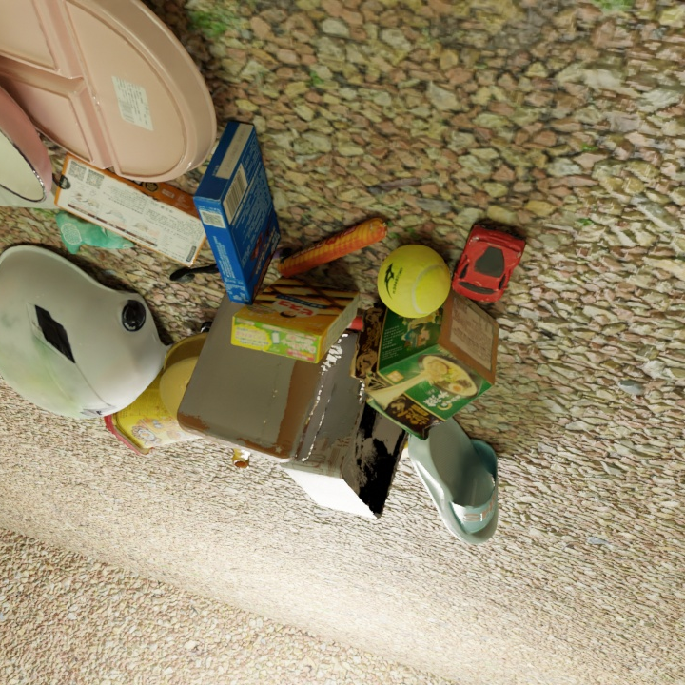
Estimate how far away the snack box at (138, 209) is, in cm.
86.2
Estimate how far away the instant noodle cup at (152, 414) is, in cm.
125.1
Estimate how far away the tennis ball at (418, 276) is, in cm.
78.3
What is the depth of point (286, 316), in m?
0.835
